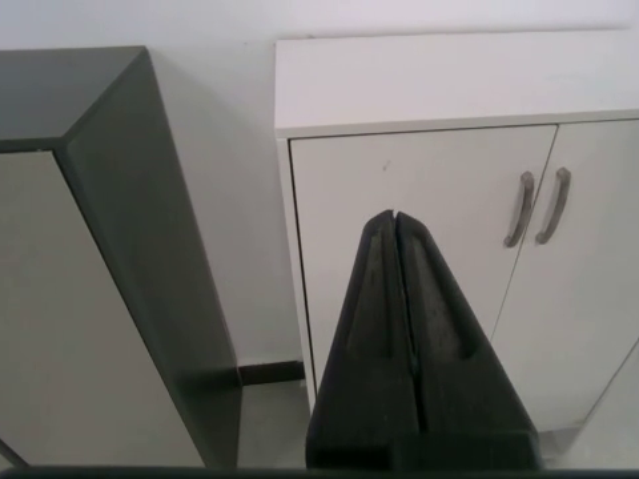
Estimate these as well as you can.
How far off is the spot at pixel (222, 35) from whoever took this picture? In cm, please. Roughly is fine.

approximately 50 centimetres

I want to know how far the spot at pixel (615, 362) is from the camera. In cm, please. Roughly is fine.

approximately 56 centimetres

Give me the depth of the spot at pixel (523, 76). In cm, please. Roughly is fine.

approximately 38 centimetres

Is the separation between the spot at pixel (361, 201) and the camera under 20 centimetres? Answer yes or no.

no

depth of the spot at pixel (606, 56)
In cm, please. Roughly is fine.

approximately 42 centimetres

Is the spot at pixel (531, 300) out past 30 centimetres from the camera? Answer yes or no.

yes

